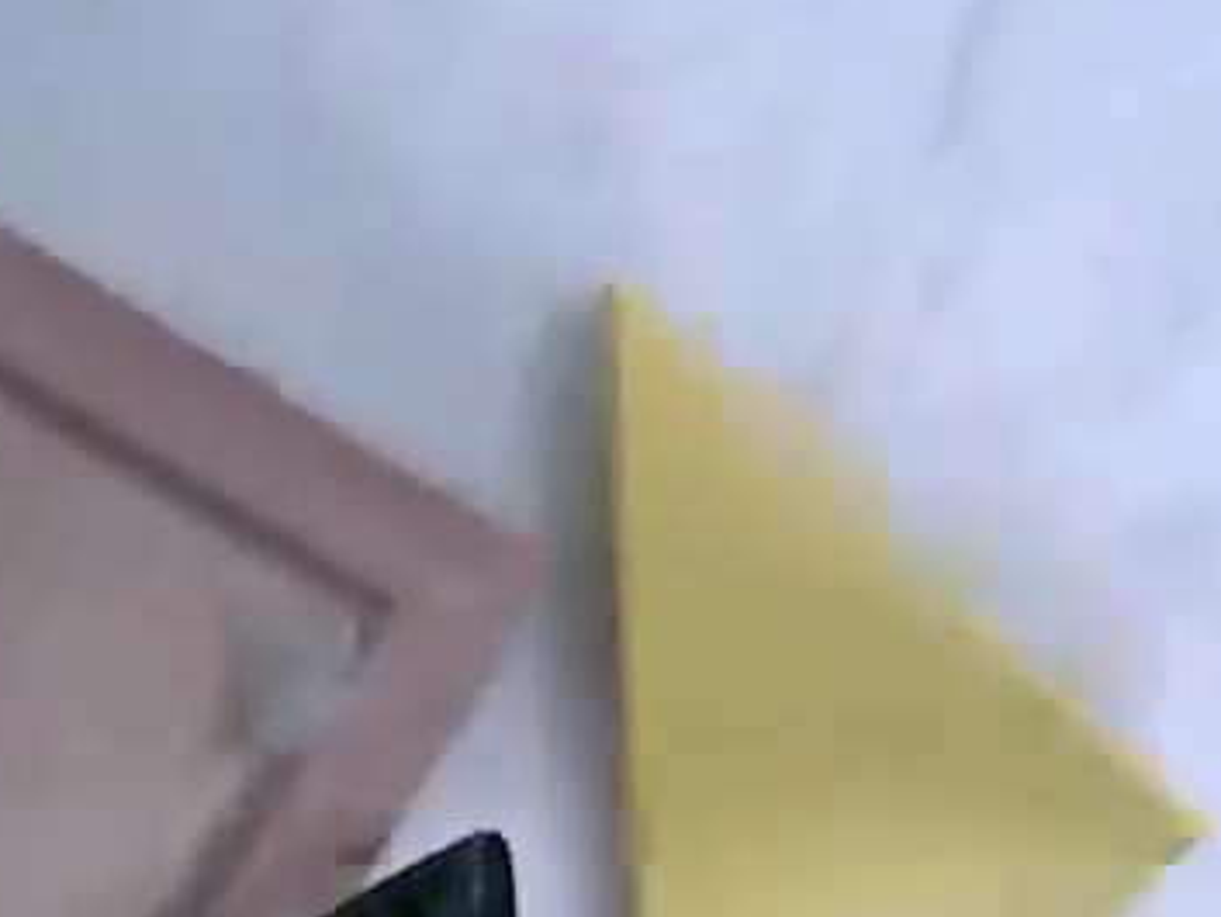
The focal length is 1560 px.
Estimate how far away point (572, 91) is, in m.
0.129
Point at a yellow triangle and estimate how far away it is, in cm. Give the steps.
Location: (883, 842)
Opposite edges: (634, 830), (1176, 807)
Apparent size = sqrt((1176 - 634)^2 + (830 - 807)^2) = 542 px
Real size: about 4.7 cm
Depth = focal length * real size / apparent size = 1560 * 4.7 / 542 = 13.5 cm
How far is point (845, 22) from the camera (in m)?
0.128
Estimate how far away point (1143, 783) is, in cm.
13.6
